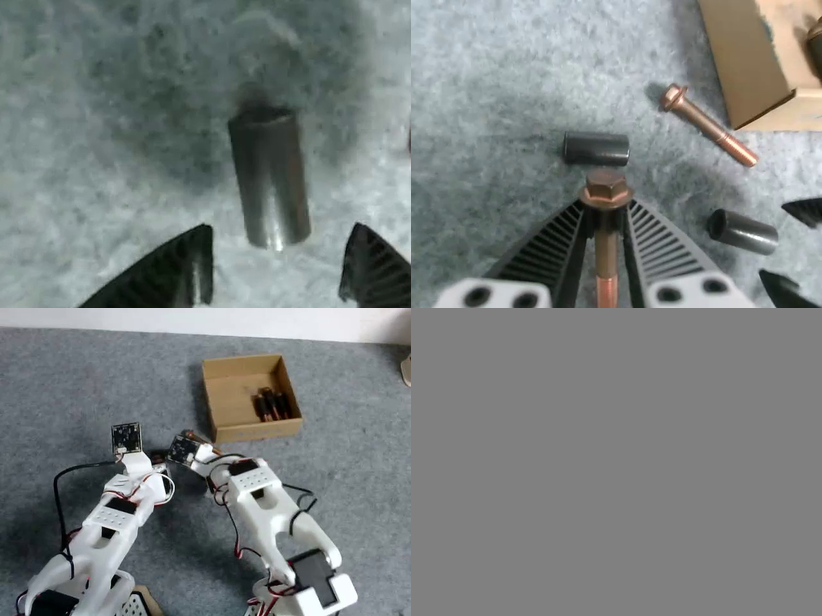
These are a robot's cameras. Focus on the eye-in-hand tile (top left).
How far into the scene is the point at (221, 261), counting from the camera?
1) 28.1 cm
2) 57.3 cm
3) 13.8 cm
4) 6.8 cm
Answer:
3
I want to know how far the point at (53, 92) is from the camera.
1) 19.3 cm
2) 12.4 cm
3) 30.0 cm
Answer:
2
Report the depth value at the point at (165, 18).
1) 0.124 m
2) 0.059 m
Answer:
1
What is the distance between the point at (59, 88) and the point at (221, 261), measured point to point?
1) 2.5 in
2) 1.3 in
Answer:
1
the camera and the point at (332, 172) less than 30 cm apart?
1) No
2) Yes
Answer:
2
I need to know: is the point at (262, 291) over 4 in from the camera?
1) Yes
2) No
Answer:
1
